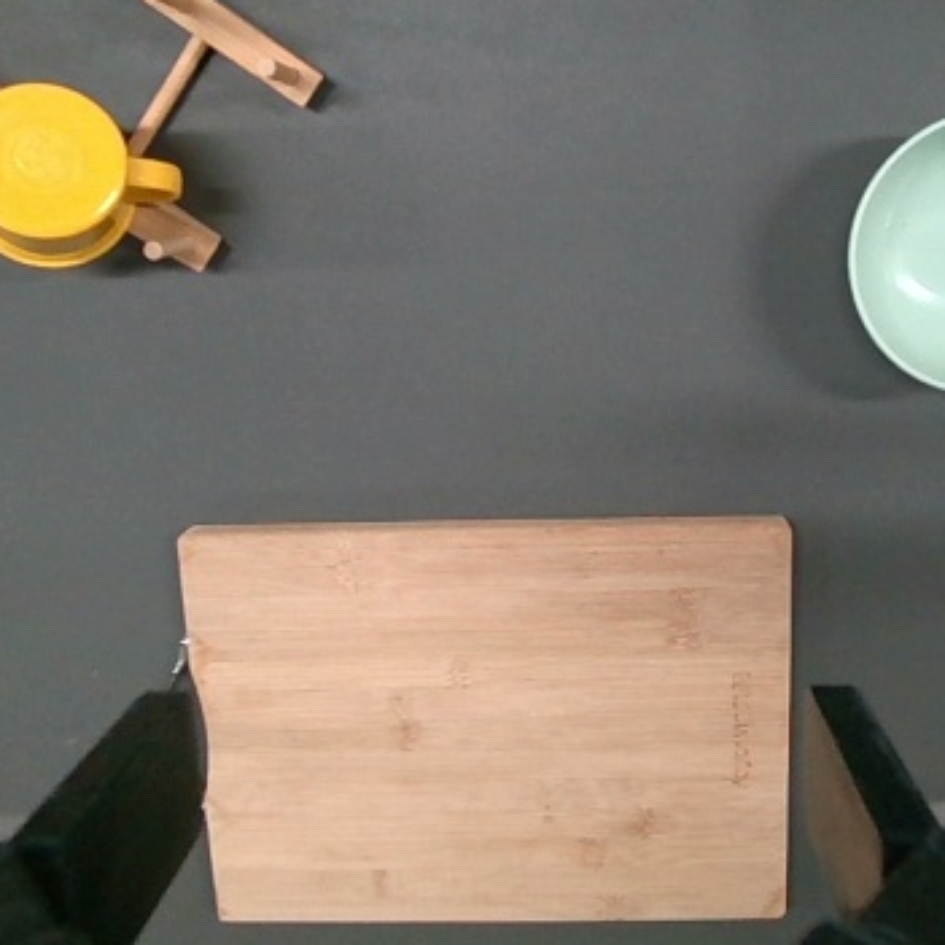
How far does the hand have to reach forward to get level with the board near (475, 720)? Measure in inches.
15.7 inches.
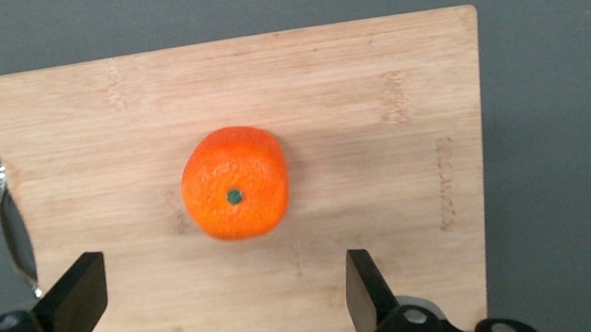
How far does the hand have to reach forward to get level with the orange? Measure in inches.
2.7 inches.
